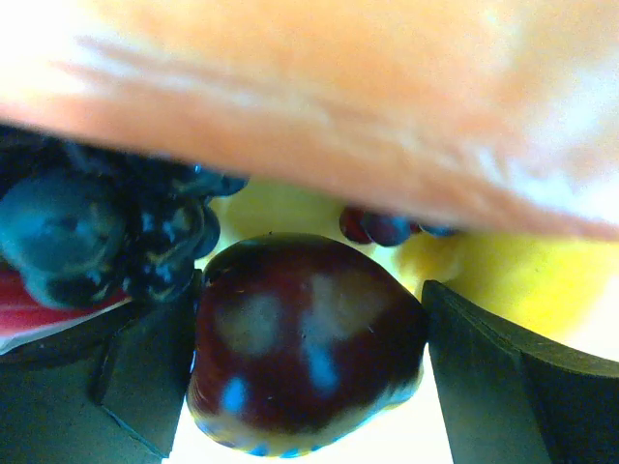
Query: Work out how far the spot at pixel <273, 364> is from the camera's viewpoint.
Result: approximately 9.6 cm
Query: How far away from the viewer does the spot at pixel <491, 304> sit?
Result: approximately 11.9 cm
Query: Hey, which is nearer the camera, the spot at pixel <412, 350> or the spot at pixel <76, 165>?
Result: the spot at pixel <76, 165>
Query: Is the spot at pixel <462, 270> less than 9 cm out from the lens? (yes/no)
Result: no
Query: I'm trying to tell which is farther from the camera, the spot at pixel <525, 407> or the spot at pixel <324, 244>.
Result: the spot at pixel <324, 244>
